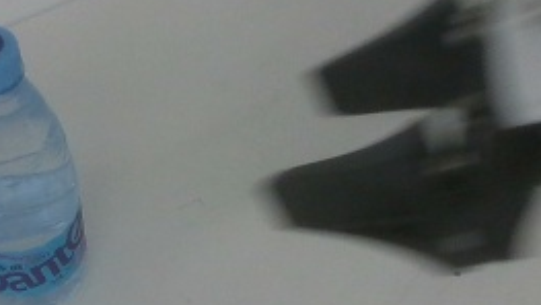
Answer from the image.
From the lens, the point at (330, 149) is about 593 millimeters away.
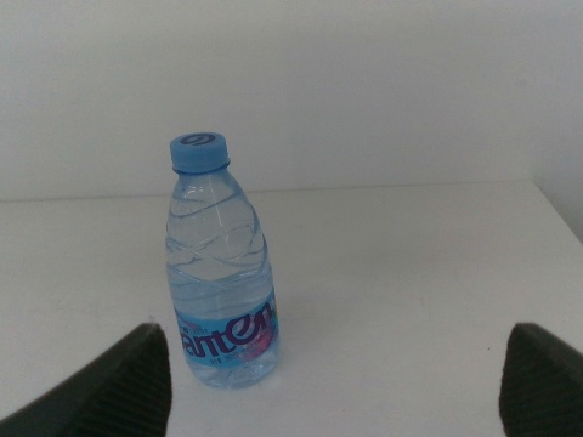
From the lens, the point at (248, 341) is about 348 millimeters away.
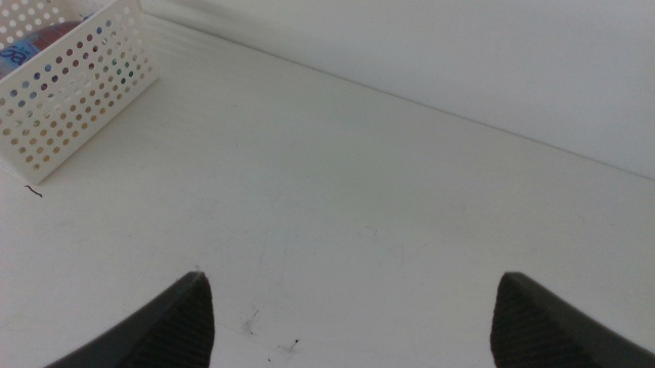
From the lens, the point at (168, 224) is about 535 millimeters away.
